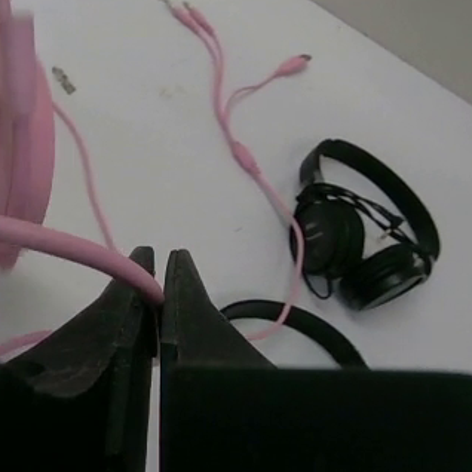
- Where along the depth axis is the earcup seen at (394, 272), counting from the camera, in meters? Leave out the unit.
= 0.477
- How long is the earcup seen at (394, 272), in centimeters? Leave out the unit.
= 7.4
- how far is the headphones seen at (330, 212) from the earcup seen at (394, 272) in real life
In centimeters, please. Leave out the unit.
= 7.0
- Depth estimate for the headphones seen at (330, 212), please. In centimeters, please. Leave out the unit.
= 49.0
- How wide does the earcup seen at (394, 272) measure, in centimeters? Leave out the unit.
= 3.7
